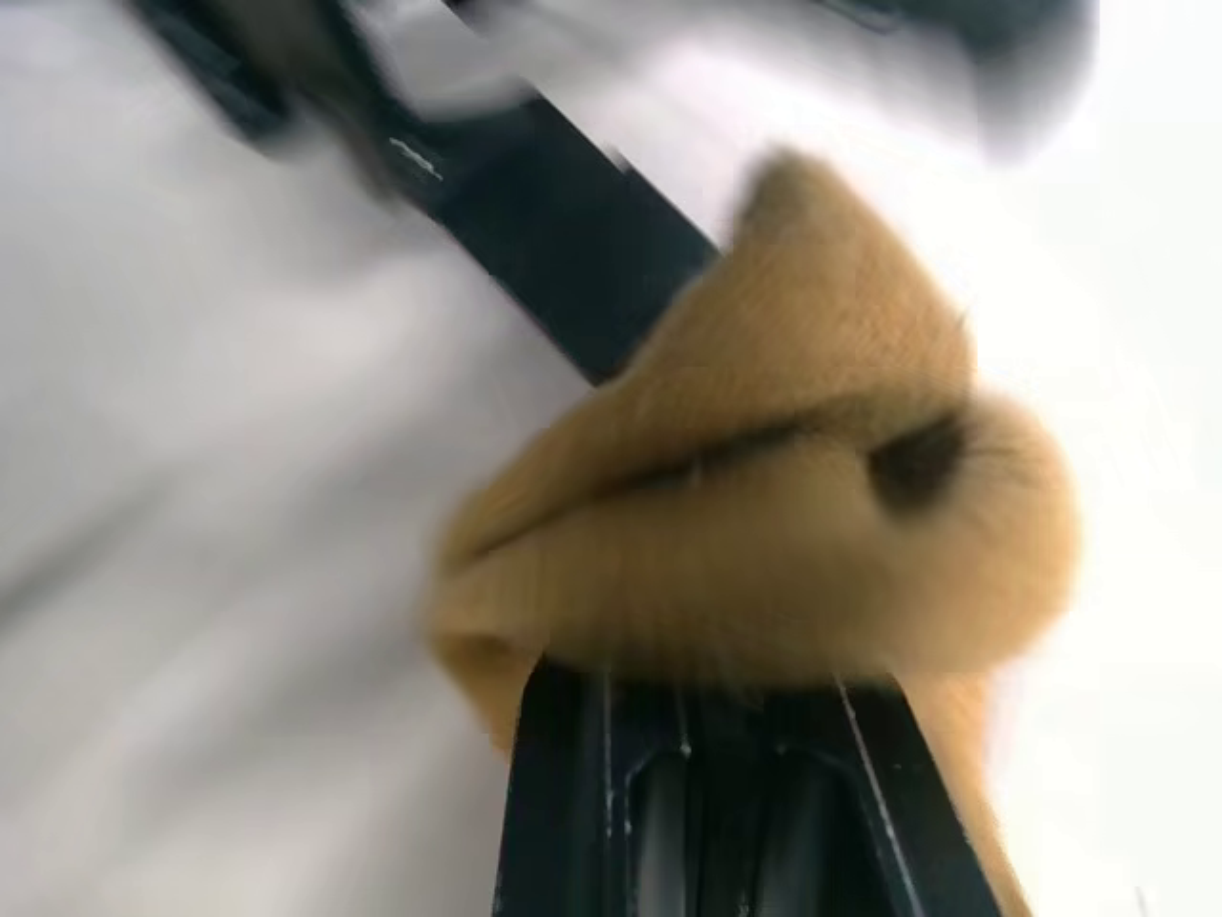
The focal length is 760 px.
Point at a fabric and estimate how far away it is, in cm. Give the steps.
Pixel: (795, 501)
Edges: (559, 422), (1069, 591)
Size in the image = √((1069 − 559)² + (591 − 422)²) = 537 px
Actual size ≈ 4.6 cm
Depth = focal length × actual size ÷ size in the image = 760 × 4.6 ÷ 537 = 6.5 cm
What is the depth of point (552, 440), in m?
0.07
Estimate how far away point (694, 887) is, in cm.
6.4
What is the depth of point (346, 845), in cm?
11.4
